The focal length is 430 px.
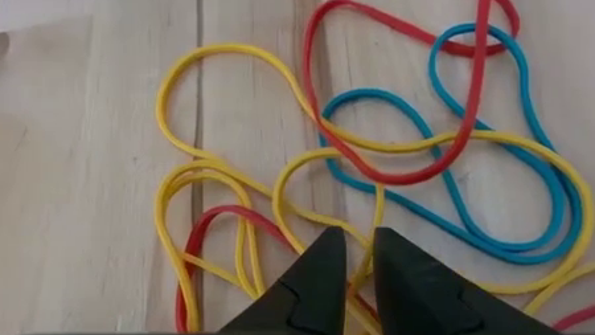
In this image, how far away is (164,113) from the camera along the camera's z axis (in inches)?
5.65

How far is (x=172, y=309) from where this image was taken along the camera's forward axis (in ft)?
0.400

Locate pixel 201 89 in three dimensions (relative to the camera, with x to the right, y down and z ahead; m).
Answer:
(-0.032, -0.026, 0.145)

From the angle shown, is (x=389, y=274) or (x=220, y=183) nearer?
(x=389, y=274)

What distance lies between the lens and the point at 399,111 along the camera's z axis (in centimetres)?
12.8

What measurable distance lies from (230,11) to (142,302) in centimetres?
10.1

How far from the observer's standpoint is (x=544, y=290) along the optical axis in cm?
10.4

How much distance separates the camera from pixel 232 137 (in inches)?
5.39

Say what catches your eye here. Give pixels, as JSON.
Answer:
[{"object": "loose rubber bands", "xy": [422, 147]}]

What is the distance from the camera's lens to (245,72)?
0.144m

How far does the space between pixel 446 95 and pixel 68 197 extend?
0.123 meters

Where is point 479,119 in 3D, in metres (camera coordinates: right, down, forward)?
(0.053, -0.014, 0.123)

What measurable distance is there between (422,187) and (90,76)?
4.78 inches

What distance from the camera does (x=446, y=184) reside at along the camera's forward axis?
11.8cm

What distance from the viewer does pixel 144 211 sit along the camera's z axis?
0.134 m

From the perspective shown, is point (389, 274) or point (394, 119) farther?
point (394, 119)

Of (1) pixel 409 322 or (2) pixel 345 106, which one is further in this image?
(2) pixel 345 106
